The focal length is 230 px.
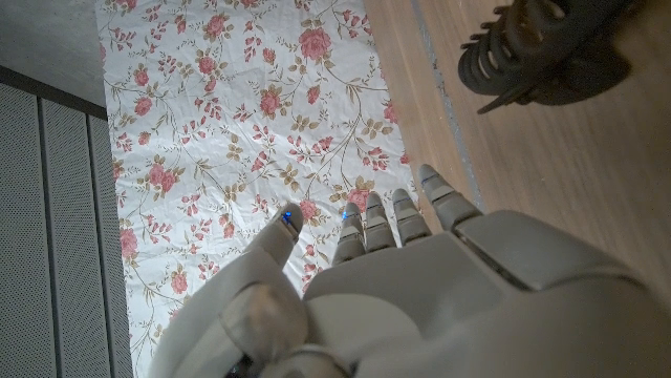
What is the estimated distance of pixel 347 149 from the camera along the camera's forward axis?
0.557 metres

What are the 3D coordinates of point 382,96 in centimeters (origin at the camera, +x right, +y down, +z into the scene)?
(12.2, -21.5, 55.0)

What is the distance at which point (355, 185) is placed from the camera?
545 mm

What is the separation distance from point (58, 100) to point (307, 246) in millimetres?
1624

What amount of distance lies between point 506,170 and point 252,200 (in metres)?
0.532

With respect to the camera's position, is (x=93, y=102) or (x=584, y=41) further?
(x=93, y=102)

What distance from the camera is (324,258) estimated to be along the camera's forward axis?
54.0 centimetres

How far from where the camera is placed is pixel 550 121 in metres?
0.134

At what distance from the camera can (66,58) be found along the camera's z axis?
3.593 ft

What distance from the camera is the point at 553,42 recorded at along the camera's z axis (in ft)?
0.301

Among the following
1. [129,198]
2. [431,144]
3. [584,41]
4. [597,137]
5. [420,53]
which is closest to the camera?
[584,41]

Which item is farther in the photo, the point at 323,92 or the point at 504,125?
the point at 323,92

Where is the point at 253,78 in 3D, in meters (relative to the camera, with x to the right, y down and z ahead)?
(-0.209, -0.291, 0.631)

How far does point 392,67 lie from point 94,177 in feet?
5.378

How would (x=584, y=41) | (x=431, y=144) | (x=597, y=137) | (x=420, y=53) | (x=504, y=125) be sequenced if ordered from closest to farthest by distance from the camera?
(x=584, y=41), (x=597, y=137), (x=504, y=125), (x=420, y=53), (x=431, y=144)

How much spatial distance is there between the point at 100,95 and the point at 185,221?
4.324 feet

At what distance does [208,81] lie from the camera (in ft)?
2.159

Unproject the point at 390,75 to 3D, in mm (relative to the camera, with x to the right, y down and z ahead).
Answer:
(124, -228, 482)

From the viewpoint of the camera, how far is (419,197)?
498 mm

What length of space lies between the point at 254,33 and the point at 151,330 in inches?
30.60

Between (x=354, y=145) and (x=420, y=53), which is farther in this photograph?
(x=354, y=145)

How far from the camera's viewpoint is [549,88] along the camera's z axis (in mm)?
109

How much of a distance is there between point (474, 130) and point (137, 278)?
82.7cm
